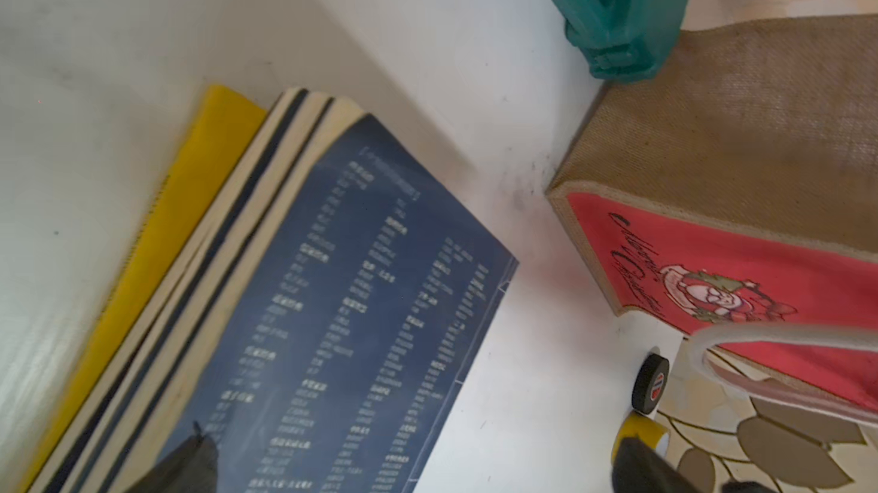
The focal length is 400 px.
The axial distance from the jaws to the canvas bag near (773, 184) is 18.9 cm.
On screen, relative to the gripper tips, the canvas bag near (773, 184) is higher.
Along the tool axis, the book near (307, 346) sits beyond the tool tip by 3.8 cm.
